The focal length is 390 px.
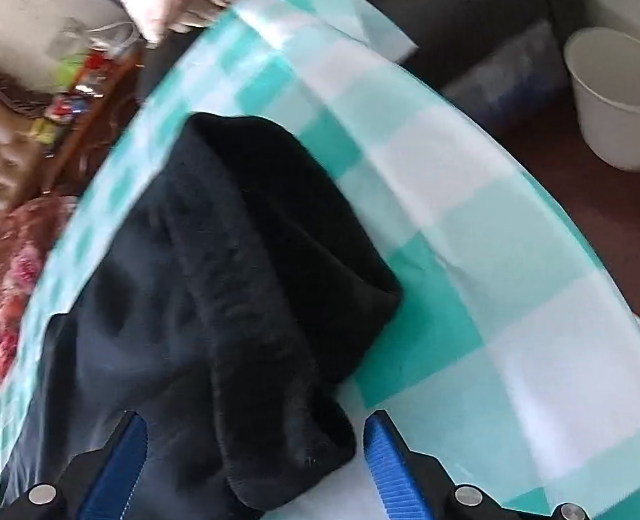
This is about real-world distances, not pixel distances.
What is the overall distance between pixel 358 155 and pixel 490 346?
0.119 metres

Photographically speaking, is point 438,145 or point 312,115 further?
point 312,115

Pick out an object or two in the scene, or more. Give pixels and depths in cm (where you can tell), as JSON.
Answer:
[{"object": "table", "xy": [535, 308], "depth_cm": 12.6}, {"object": "green-checked tablecloth", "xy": [504, 258], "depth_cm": 14.0}, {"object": "cup", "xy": [619, 95]}, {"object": "pants", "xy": [229, 283]}]

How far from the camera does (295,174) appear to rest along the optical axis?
0.192m

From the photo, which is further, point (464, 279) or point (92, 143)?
point (92, 143)

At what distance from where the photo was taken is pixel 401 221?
0.173m

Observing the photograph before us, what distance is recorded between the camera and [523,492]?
103 millimetres

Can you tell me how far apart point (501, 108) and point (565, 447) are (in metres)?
0.751

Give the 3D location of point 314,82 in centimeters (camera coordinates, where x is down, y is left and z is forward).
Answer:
(-12.5, 0.0, 24.9)

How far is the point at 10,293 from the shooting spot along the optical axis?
951mm

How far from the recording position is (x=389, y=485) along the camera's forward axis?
8.9cm

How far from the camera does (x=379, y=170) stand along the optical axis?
0.190 m

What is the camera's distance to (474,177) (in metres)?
0.159

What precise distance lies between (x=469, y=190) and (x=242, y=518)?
18.8cm

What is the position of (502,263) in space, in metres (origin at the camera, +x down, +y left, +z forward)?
(-0.001, -0.072, 0.140)

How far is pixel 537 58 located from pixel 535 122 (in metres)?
0.214

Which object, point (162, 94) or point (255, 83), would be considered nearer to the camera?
point (255, 83)

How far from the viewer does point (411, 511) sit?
7.3 centimetres
